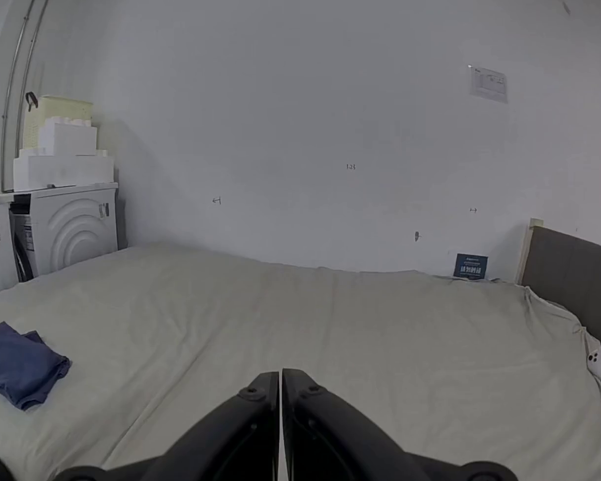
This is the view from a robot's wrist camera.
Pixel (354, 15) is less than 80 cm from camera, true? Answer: no
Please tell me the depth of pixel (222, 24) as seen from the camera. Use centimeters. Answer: approx. 118.4 cm
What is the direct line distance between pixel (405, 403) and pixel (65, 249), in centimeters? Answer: approx. 141.9 cm
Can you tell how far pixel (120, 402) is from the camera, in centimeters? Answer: approx. 36.1 cm
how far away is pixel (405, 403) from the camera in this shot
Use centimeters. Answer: approx. 43.8 cm
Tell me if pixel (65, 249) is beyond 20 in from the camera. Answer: yes
